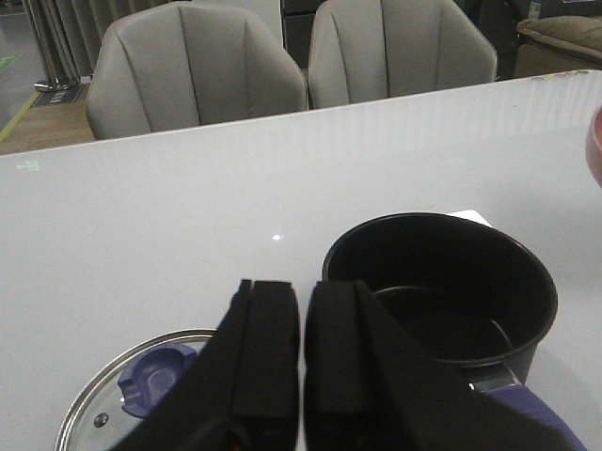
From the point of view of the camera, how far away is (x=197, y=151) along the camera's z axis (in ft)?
2.565

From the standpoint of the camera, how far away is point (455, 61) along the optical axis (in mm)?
1171

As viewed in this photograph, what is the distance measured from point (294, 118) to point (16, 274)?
0.530m

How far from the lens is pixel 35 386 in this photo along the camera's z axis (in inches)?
15.62

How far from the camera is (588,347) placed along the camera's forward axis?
1.292 feet

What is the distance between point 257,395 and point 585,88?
1.056m

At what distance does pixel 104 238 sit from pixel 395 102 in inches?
23.79

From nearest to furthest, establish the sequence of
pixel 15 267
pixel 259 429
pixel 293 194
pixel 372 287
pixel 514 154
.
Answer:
pixel 259 429 < pixel 372 287 < pixel 15 267 < pixel 293 194 < pixel 514 154

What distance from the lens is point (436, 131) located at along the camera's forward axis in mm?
794

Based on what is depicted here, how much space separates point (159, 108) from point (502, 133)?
749mm

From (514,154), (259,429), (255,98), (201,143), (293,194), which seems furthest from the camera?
(255,98)

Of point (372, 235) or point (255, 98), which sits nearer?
point (372, 235)

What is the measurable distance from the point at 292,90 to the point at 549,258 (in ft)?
2.374

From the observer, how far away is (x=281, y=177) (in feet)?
2.269

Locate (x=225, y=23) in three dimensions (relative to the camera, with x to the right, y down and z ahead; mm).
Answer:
(-180, -424, 1088)

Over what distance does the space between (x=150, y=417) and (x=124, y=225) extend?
1.890 feet

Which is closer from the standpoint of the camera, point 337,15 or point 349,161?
point 349,161

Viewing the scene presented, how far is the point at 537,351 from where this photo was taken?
1.285ft

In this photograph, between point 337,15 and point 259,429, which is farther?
point 337,15

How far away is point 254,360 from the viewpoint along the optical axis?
0.082 meters

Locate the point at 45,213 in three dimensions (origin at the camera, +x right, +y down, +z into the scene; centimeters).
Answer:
(-35.2, 1.2, 63.9)

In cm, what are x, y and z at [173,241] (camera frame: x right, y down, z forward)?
(-15.8, 4.5, 56.8)

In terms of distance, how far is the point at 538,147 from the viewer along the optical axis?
719 mm
